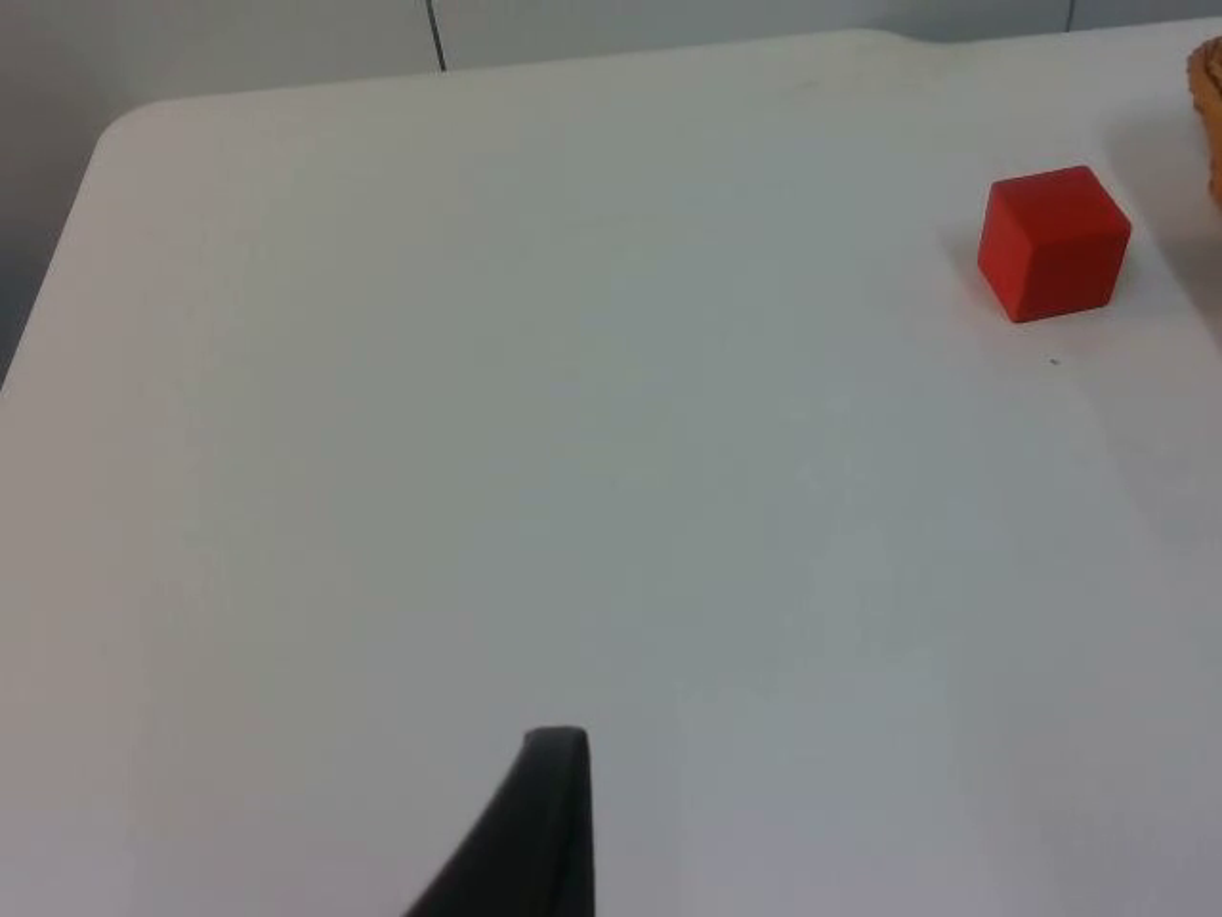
Q1. Let's figure out how wide the red cube is. [inches]
A1. 2.8 in

